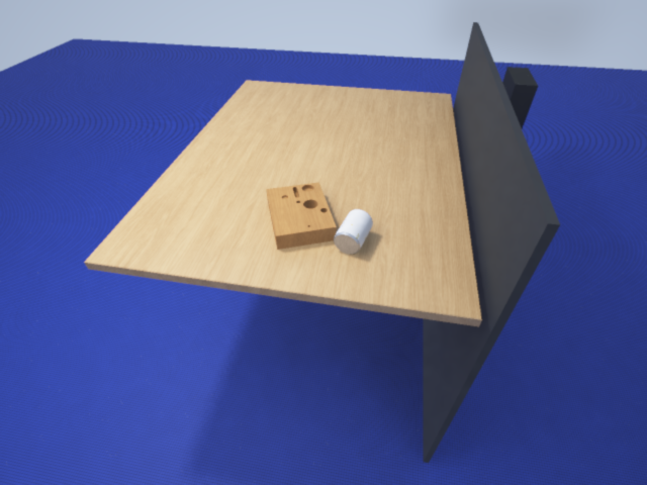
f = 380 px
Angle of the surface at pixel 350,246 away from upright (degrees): 0°
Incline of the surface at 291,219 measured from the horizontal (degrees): 0°
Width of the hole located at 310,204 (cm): 4.3 cm
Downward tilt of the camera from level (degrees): 43°
